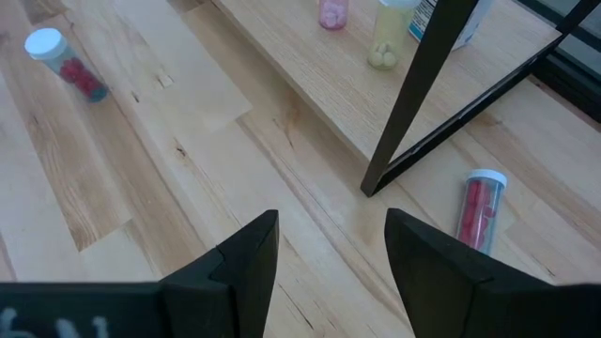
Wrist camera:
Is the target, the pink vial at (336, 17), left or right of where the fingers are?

Right.

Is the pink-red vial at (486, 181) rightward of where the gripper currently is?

Yes.

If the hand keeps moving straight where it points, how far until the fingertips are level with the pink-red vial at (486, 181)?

10.7 cm.

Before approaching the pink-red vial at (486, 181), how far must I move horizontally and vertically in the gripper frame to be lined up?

Right by 12.2 cm and down by 2.9 cm.

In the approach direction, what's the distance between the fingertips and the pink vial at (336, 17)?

17.2 cm.

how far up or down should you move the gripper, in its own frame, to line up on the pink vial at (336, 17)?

Up by 8.5 cm.

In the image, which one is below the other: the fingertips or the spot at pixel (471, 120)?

The fingertips.

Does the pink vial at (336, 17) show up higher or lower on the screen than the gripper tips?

Higher.

